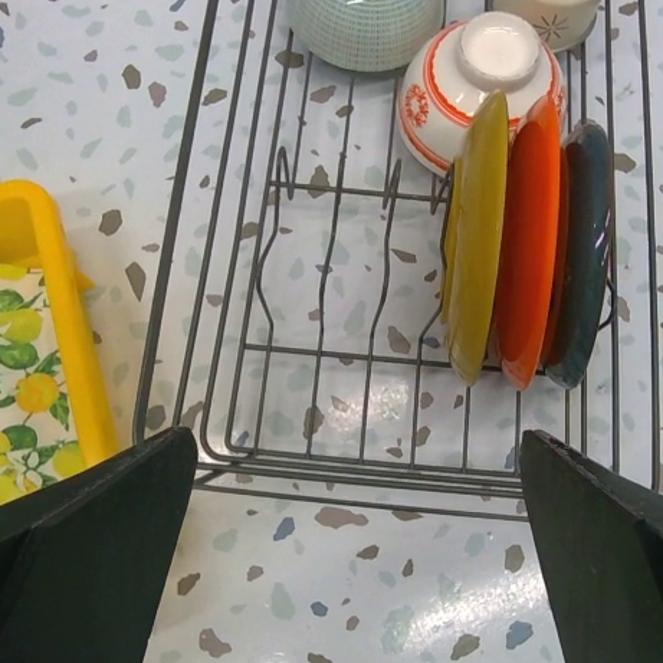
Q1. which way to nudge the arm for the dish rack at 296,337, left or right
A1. Left, I think.

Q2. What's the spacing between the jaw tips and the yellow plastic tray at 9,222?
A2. About 28.6 centimeters.

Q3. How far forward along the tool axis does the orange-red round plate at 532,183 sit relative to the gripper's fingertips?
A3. 12.9 centimeters forward.

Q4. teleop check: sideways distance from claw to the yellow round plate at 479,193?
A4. Maybe 4.7 centimeters right.

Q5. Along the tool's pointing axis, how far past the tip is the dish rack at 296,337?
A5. 16.4 centimeters or so.

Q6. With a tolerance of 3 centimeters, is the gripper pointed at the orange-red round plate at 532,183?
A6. no

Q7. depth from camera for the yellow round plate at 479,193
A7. 23.1 centimeters.

